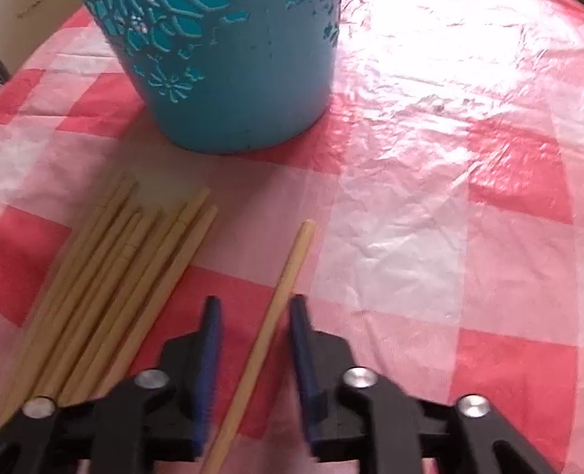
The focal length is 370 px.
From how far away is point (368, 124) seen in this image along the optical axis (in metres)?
0.172

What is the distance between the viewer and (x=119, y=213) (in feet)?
0.522

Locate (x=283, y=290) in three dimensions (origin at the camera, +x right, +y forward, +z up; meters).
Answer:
(-0.003, 0.137, -0.020)

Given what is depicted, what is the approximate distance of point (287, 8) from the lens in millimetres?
108

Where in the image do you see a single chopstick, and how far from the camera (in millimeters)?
(257, 352), 126 millimeters

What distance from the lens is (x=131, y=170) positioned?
17.0cm

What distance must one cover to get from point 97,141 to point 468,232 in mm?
192

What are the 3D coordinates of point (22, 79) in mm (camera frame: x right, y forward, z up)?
(-214, 220, 125)

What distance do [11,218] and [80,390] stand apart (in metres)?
0.107

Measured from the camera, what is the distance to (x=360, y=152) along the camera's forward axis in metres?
0.164

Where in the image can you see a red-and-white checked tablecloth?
(470,152)

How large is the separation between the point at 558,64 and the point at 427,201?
0.170 m

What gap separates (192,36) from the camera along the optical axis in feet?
0.352

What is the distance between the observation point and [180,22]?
0.333 feet

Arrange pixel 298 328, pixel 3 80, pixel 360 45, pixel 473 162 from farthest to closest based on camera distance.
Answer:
pixel 3 80
pixel 360 45
pixel 473 162
pixel 298 328

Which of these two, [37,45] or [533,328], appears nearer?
[533,328]

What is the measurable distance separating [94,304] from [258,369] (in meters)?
0.073

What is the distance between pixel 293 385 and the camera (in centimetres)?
12.0

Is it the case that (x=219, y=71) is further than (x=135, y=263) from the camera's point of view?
No
